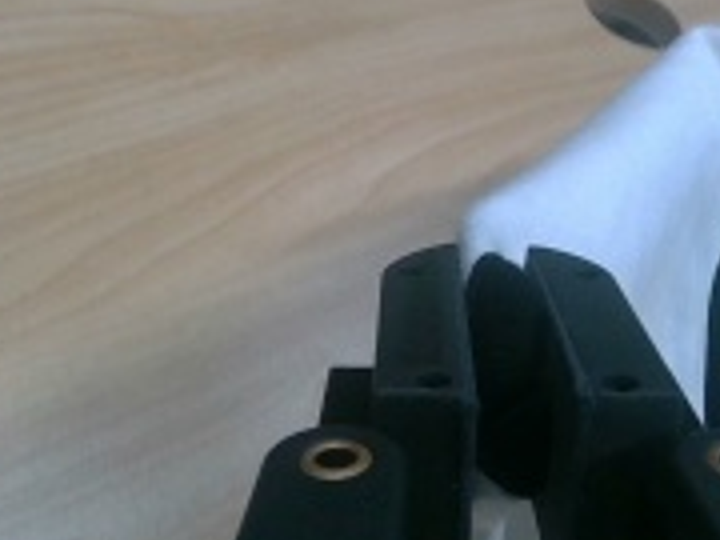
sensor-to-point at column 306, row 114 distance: 30.4 cm
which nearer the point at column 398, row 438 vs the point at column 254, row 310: The point at column 398, row 438
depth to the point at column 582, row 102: 34.9 cm
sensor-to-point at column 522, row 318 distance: 9.9 cm
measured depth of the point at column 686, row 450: 7.0 cm
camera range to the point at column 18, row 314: 23.0 cm
